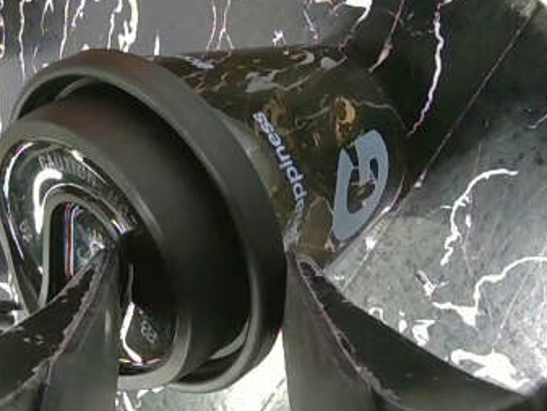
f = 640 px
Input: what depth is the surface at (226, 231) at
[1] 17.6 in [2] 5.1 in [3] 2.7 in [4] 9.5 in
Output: [2] 5.1 in
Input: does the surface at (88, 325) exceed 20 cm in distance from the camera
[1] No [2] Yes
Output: [1] No
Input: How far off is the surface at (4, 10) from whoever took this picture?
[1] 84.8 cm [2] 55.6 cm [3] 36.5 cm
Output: [3] 36.5 cm
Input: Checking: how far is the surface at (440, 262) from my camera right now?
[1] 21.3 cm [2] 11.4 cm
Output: [1] 21.3 cm
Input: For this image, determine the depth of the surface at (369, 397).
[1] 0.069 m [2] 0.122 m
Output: [1] 0.069 m
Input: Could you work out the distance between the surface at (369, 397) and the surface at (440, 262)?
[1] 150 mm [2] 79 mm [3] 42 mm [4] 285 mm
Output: [1] 150 mm
